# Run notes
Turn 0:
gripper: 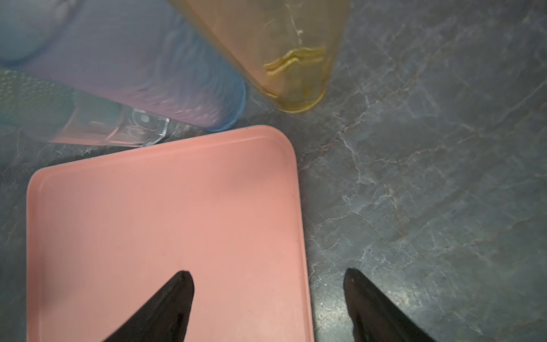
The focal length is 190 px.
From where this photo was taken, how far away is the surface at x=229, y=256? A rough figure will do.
191 millimeters
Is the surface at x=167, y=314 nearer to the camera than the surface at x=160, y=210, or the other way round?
The surface at x=167, y=314
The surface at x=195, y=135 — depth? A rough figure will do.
213 millimeters
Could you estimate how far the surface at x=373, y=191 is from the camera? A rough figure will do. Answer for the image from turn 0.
160 millimeters
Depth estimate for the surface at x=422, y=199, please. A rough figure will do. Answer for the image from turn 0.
150 millimeters
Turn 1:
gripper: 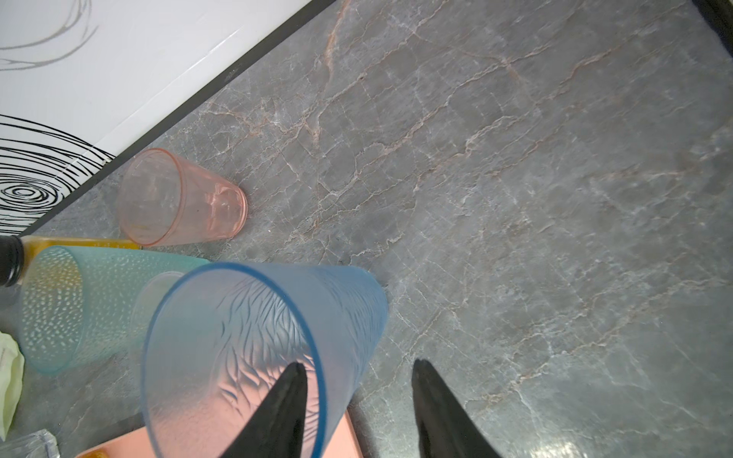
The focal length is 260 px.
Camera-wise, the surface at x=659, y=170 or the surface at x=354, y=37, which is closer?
The surface at x=659, y=170
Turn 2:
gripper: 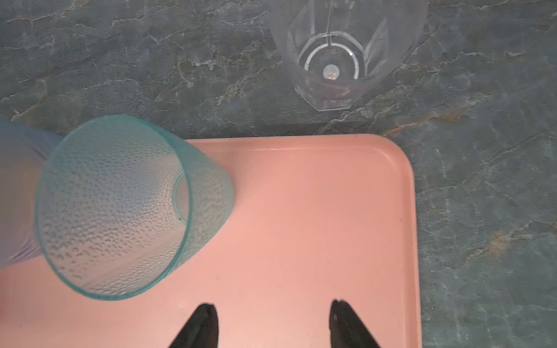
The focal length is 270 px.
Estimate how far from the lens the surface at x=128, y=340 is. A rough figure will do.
240 millimeters
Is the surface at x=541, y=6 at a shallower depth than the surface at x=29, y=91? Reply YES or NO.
YES
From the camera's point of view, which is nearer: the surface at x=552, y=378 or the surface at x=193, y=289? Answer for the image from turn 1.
The surface at x=193, y=289
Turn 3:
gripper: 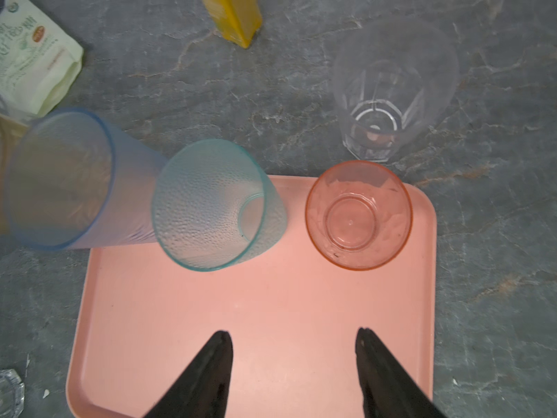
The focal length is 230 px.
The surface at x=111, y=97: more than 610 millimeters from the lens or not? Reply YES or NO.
NO
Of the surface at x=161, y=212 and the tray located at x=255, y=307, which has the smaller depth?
The surface at x=161, y=212
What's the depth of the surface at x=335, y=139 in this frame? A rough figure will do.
254 millimeters
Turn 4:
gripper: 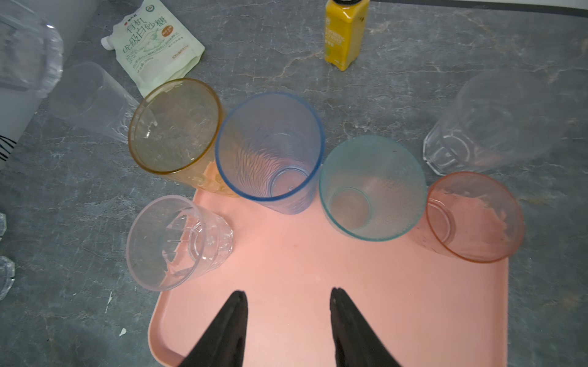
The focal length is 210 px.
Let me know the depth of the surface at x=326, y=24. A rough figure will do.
273 millimeters
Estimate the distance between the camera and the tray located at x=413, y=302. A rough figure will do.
231 millimeters
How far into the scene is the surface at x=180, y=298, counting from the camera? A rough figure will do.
271 millimeters
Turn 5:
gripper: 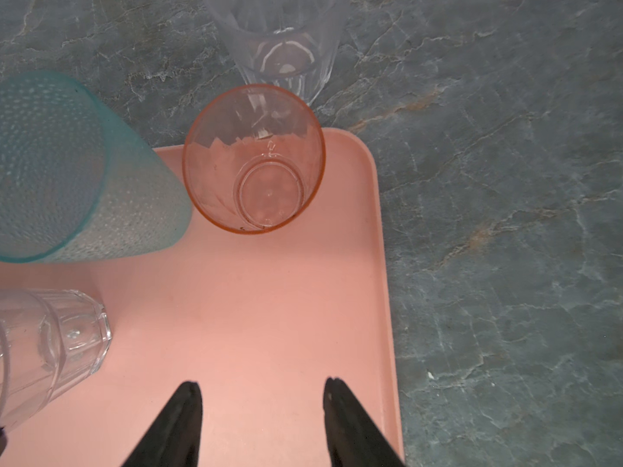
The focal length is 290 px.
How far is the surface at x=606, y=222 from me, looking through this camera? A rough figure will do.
225 millimeters
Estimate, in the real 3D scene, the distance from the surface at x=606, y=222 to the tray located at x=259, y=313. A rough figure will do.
234 millimeters
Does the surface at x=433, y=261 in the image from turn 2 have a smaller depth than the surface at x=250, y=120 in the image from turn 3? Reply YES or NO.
YES
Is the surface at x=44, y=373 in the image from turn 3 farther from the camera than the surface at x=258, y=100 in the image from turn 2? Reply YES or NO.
YES
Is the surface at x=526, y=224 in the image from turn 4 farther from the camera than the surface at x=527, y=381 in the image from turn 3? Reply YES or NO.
YES
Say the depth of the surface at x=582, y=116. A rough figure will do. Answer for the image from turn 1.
180 millimeters
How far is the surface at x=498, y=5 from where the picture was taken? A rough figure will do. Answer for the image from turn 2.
219 millimeters
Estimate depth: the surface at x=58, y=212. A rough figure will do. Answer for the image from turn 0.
270 millimeters
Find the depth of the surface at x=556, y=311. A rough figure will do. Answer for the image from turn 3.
187 millimeters
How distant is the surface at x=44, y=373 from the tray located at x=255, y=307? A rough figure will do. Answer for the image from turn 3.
287 millimeters
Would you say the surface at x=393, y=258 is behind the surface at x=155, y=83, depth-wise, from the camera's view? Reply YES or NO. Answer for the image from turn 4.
NO
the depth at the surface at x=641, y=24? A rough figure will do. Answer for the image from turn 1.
173 millimeters
